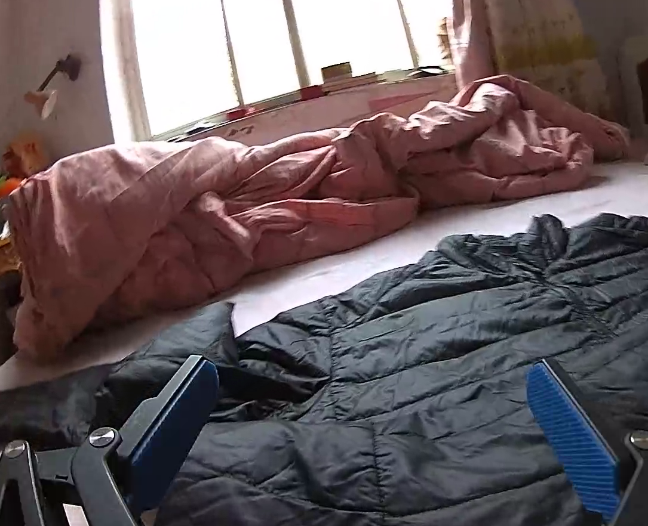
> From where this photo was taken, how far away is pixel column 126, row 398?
0.176 m.
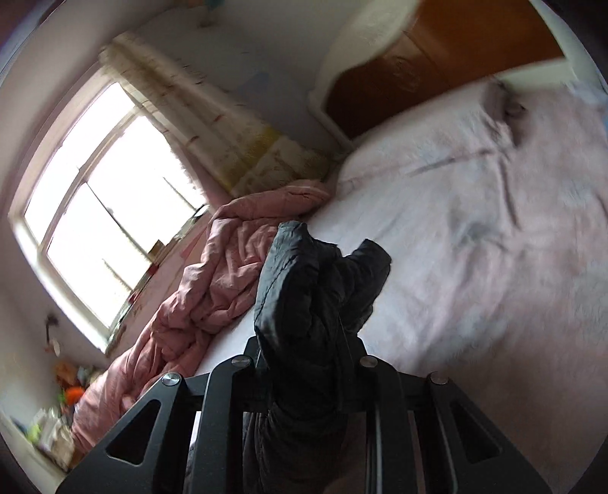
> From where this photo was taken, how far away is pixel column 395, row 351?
0.237 m.
